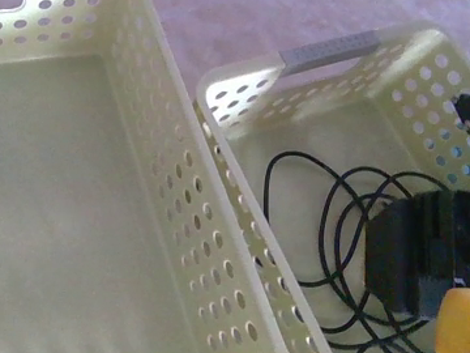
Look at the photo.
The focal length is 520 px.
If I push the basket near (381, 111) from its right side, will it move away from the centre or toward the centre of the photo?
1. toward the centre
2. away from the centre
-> 1.
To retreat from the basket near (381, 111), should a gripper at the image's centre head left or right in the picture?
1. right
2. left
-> 2.
